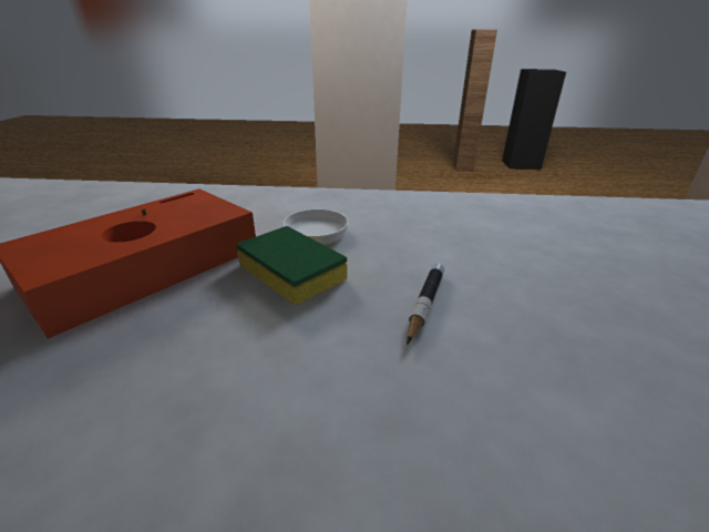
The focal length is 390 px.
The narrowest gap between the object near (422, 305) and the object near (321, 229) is 12 centimetres.
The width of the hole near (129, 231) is 5 centimetres.
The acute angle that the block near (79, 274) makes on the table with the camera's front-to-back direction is 41 degrees.
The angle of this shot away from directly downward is 59 degrees.
